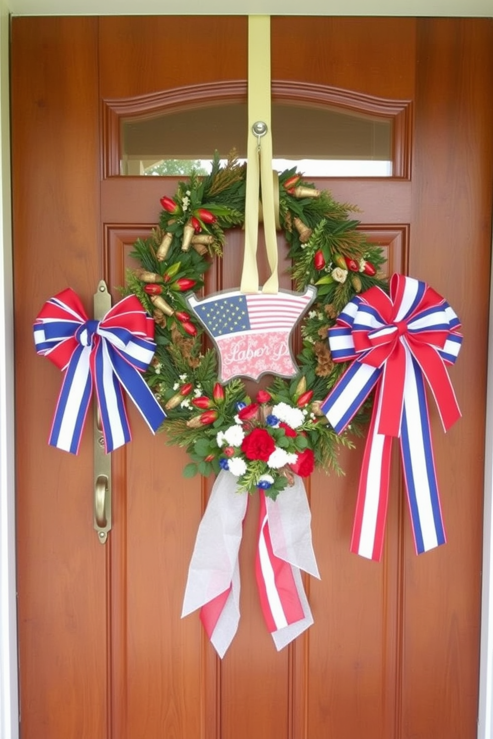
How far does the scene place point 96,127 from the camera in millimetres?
1192

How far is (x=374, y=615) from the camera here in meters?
1.25

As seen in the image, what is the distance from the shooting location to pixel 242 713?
1.26 meters

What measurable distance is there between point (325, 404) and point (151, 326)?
0.39m

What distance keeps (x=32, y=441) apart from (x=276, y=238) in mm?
710

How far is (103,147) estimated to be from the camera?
1.19 m

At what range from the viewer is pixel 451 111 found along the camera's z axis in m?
1.19

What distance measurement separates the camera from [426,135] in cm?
119

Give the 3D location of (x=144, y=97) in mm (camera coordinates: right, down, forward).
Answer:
(-222, -596, 1184)

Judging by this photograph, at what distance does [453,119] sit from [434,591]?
1.07 meters

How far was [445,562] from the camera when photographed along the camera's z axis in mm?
1244

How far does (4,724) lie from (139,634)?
1.11ft

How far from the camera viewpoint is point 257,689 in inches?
49.5

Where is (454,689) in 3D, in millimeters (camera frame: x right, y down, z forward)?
(482, 741, 1251)

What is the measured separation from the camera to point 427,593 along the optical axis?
1247 millimetres

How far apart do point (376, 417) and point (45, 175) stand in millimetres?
890

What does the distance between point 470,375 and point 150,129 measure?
2.98ft

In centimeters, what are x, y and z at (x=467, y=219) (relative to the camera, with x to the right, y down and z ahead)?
(49, -33, 121)
